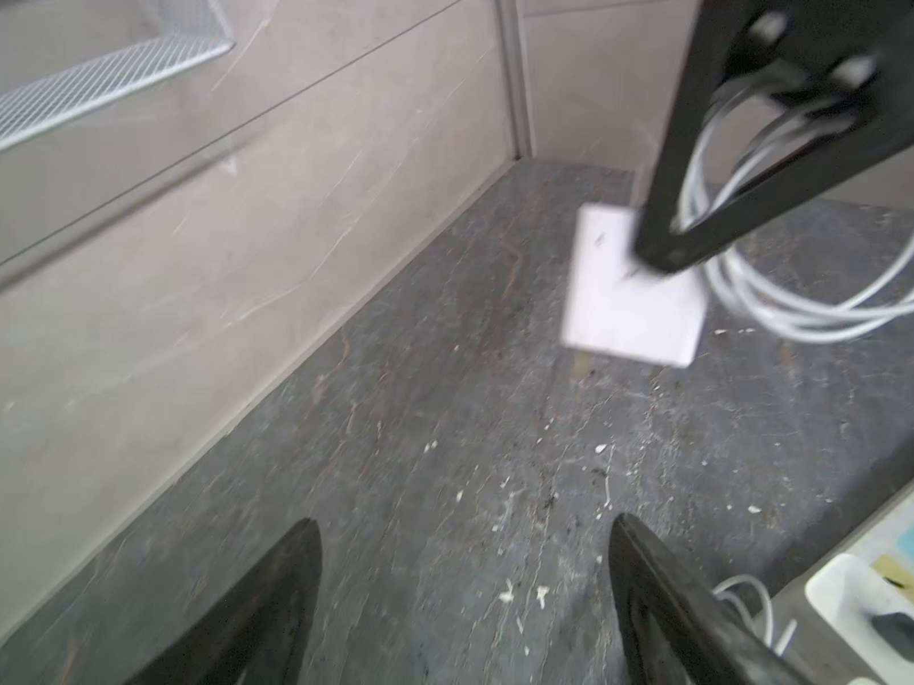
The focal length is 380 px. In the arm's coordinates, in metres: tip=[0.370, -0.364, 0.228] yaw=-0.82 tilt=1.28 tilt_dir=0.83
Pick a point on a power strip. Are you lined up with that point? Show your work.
Power strip: at (913, 581)
Spot straight below the gripper: (550, 667)
Gap right in the picture ≈ 0.198 m
Gap up in the picture ≈ 0.025 m
Picture right, in the arm's axes = (cos(yaw), sin(yaw)) = (cos(-0.82), sin(-0.82)) = (0.682, -0.731)
Picture up, in the arm's axes = (-sin(yaw), cos(yaw)) = (0.731, 0.682)
Move = gap right × picture right + gap up × picture up = 0.198 × (0.682, -0.731) + 0.025 × (0.731, 0.682) = (0.153, -0.128) m
New position = tip + move = (0.370, -0.364) + (0.153, -0.128) = (0.523, -0.492) m
Distance to move = √(0.153² + (-0.128)²) = 0.199 m
Lined up (within 0.02 m)? 0.199 ≥ 0.02, so no
